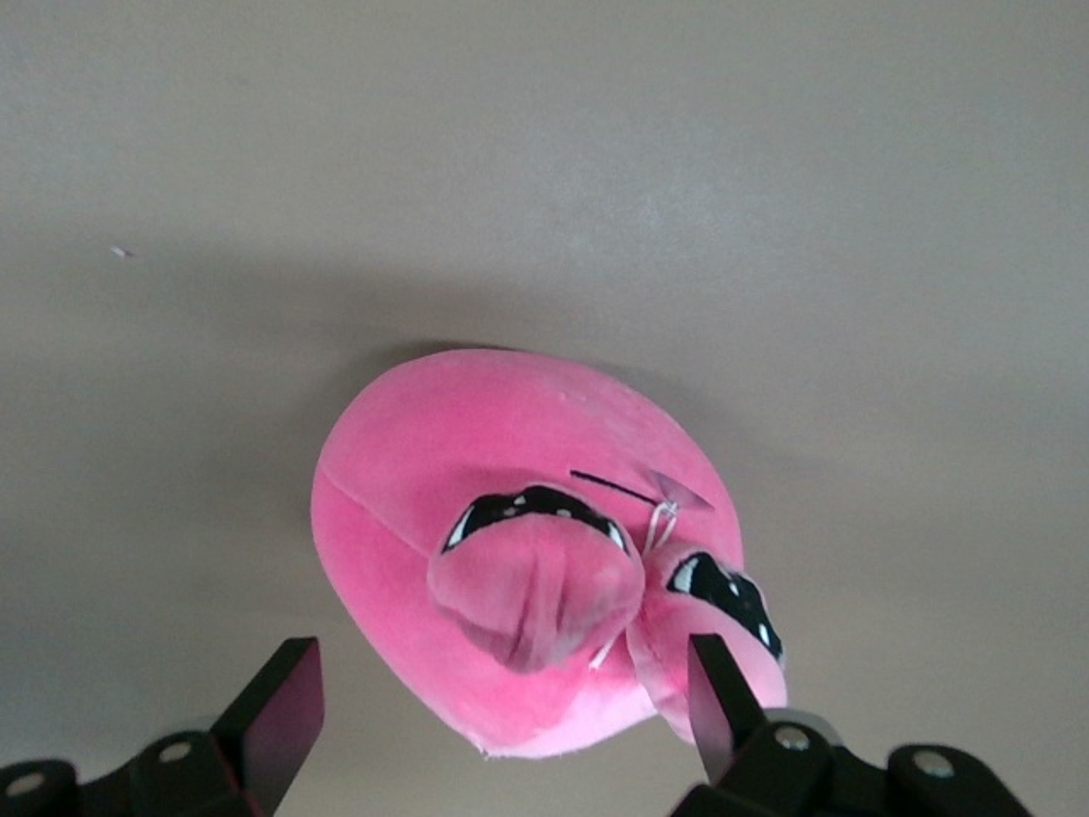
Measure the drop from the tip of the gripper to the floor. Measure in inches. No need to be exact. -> The tips are 7 inches up.
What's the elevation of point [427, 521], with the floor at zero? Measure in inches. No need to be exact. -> Its height is 5 inches.
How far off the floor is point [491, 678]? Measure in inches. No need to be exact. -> It's 6 inches up.
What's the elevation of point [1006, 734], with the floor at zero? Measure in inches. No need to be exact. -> It's 0 inches up.
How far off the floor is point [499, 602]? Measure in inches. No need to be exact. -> It's 7 inches up.
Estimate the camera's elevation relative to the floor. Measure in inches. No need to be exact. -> The camera is at 13 inches.
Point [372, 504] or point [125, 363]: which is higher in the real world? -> Point [372, 504] is higher.
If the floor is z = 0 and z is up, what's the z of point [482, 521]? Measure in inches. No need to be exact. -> It's 6 inches up.
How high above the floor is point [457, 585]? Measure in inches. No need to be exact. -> Its height is 7 inches.
